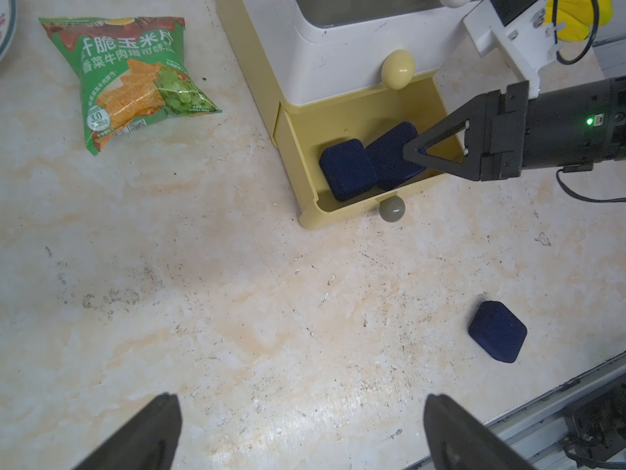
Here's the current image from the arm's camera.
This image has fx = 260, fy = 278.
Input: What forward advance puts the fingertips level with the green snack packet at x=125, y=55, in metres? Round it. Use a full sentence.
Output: The along-axis distance from the fingertips to the green snack packet at x=125, y=55 works out to 0.23 m.
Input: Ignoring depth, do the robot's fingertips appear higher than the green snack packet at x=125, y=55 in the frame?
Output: No.
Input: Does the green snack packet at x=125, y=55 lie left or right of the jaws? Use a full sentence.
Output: With the gripper as reference, the green snack packet at x=125, y=55 sits to the left.
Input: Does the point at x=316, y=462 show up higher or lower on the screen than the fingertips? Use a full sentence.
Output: In the photo, the point at x=316, y=462 appears lower than the fingertips.
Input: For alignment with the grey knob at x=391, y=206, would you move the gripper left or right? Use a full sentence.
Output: Aligning the TCP with the grey knob at x=391, y=206 requires a shift to the right.
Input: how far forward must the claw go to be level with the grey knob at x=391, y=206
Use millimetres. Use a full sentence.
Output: The approach depth from the fingertips to the grey knob at x=391, y=206 is about 218 mm.
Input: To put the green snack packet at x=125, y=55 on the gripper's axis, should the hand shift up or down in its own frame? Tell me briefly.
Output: Move up.
